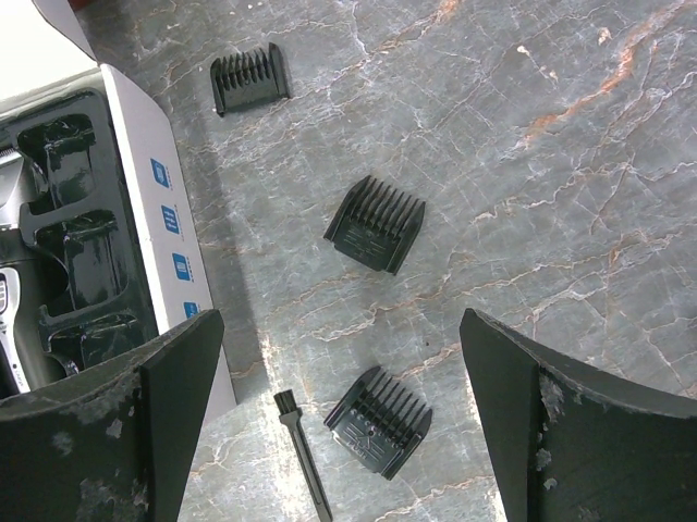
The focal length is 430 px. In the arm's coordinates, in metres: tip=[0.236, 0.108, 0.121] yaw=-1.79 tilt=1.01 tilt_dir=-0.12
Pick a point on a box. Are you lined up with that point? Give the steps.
Box: pixel (57, 65)
Spot straight below the gripper: (374, 321)
Error right in the image ≈ -0.166 m
Error up in the image ≈ 0.142 m
Image right, in the arm's axes = (cos(yaw), sin(yaw)) = (cos(-1.79), sin(-1.79)) = (-0.217, -0.976)
Image up, in the arm's axes = (-sin(yaw), cos(yaw)) = (0.976, -0.217)
Move = error right × image right + error up × image up = -0.166 × (-0.217, -0.976) + 0.142 × (0.976, -0.217) = (0.175, 0.131) m
New position = tip + move = (0.236, 0.108) + (0.175, 0.131) = (0.411, 0.239) m
Distance to move = √(0.175² + 0.131²) = 0.219 m
Lined up (within 0.02 m)? 0.219 ≥ 0.02, so no
